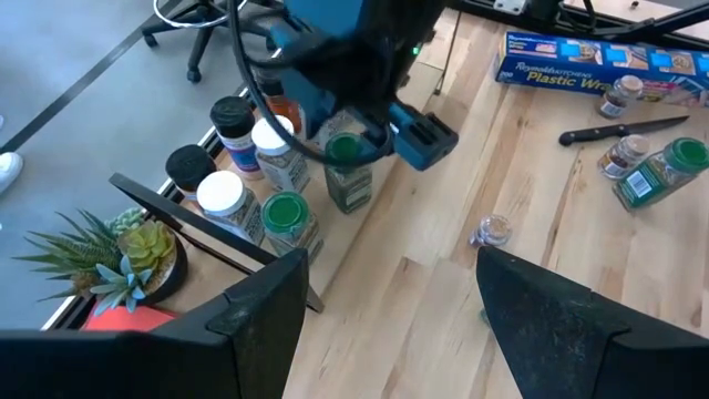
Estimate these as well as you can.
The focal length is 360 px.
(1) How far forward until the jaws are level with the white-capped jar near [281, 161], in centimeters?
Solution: ~28.4 cm
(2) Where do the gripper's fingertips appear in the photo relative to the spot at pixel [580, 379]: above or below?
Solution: above
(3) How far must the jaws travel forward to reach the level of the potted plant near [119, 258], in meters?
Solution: ~0.253 m
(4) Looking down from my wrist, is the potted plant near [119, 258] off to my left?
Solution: yes
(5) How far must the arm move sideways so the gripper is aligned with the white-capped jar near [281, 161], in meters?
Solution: 0.092 m left
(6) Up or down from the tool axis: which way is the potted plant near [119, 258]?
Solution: down
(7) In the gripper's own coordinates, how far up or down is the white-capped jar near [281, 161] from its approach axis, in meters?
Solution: 0.035 m down
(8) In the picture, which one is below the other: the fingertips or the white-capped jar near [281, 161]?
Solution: the fingertips
